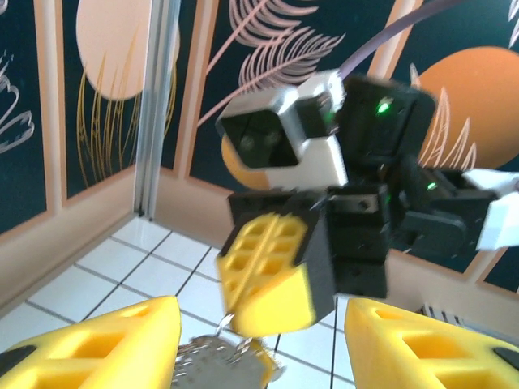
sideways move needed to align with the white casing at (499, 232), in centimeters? 19.2 cm to the right
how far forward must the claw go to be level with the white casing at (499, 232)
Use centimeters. approx. 14.8 cm
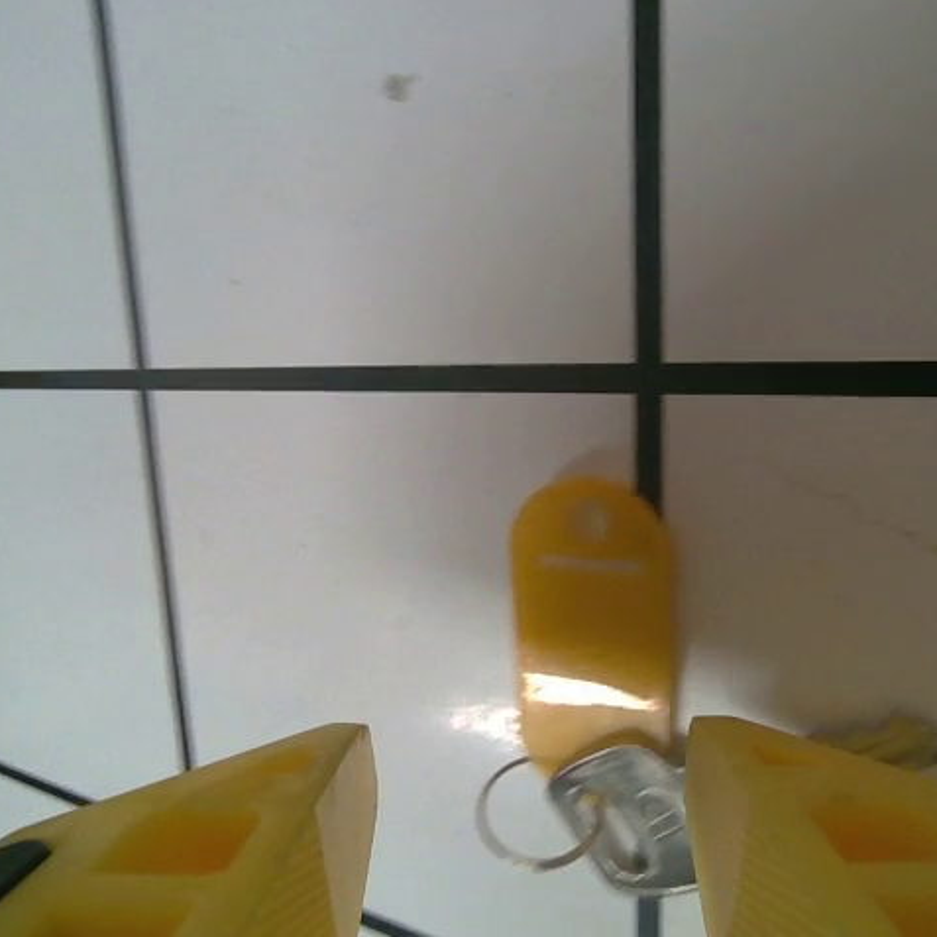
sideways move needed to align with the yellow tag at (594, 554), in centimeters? 0.9 cm to the right
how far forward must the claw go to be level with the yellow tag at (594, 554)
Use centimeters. approx. 2.2 cm
